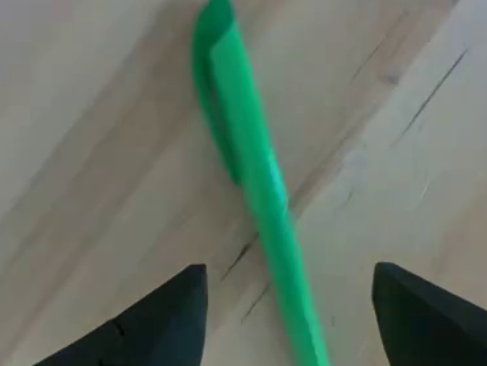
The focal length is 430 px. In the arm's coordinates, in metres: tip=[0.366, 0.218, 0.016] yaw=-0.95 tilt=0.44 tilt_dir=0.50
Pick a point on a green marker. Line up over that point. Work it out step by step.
Green marker: pixel (262, 203)
Spot straight below the gripper: (291, 282)
Offset right in the picture ~ -0.009 m
Offset up in the picture ~ 0.024 m
Picture right, in the arm's axes = (cos(yaw), sin(yaw)) = (cos(-0.95), sin(-0.95)) = (0.582, -0.813)
Picture up, in the arm's axes = (-sin(yaw), cos(yaw)) = (0.813, 0.582)
Move = offset right * picture right + offset up * picture up = -0.009 * (0.582, -0.813) + 0.024 * (0.813, 0.582) = (0.014, 0.021) m
Target = tip + move = (0.366, 0.218) + (0.014, 0.021) = (0.380, 0.239) m
Length of the move = sqrt(0.014**2 + 0.021**2) = 0.025 m
Already lined up (within 0.02 m)? 0.025 >= 0.02, so no
